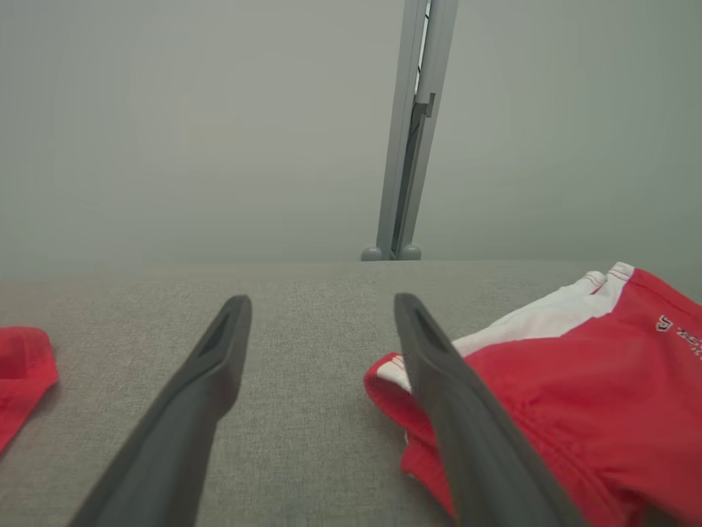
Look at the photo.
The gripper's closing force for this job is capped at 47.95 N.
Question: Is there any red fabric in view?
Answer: Yes, there is.

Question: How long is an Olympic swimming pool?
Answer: 50 metres

Question: How much more distant than the spot at pixel (106, 100) is the spot at pixel (676, 105)? Round it.
Answer: 10 centimetres.

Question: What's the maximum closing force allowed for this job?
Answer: 47.95 N

Question: does the camera sit more than 26 centimetres from the spot at pixel (350, 498)
True or false?
Answer: False.

Question: What's the z-distance of the spot at pixel (470, 50) from the camera? Round it.
Answer: 55 centimetres.

Question: Which has the larger distance to the camera, the spot at pixel (300, 337) or the wall at (80, 109)?
Answer: The wall at (80, 109).

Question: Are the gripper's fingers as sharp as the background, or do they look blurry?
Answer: The gripper's fingers look blurry, while the background is sharper.

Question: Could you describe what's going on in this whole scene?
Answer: Two dark gripper fingers reach over a grey textured surface. A crumpled red and white piece of clothing lies on the right, and a bit of red cloth shows at the left edge. Behind them is a plain pale backdrop with a grey metal post.

